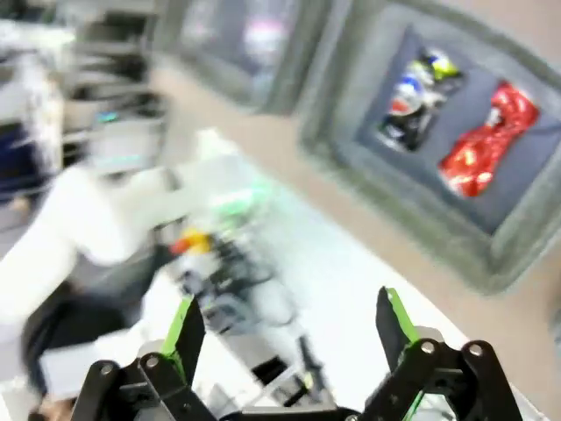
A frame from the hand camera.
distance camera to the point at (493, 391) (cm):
6.9
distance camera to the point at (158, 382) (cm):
8.5
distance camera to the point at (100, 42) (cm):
152.2
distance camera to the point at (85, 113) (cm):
191.4
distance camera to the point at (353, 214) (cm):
42.5
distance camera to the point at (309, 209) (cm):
64.7
